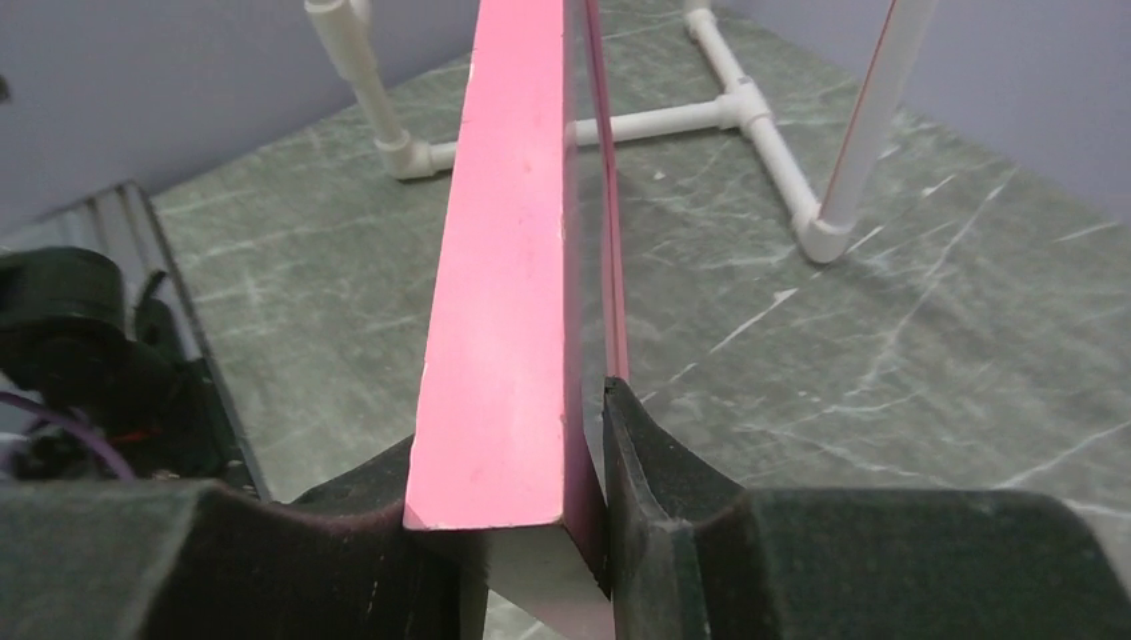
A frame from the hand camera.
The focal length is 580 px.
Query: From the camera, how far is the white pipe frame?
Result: Maybe 465 mm.
